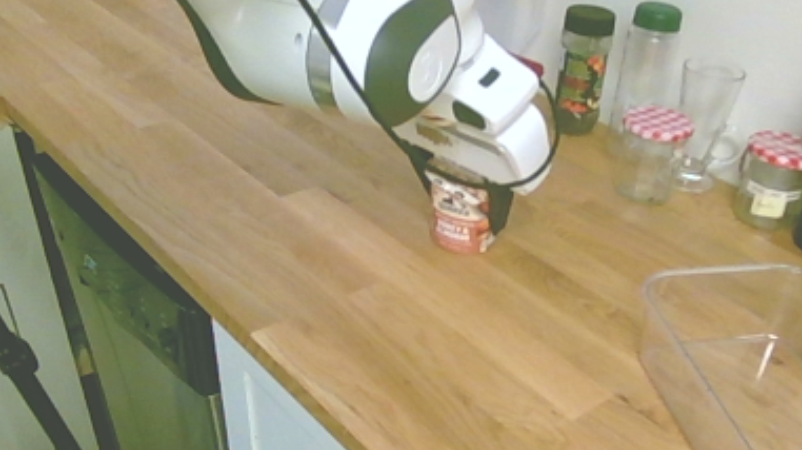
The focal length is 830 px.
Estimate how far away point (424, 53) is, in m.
0.570
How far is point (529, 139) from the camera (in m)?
0.695
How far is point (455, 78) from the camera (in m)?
0.666
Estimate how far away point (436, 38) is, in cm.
57.7
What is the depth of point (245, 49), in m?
0.583
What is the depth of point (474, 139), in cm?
72.4
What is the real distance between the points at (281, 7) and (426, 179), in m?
0.293
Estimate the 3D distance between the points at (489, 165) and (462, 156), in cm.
3.3
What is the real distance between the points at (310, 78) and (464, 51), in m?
0.141
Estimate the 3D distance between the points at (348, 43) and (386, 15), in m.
0.031
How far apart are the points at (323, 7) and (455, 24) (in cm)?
9.6
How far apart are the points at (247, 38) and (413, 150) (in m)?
0.256
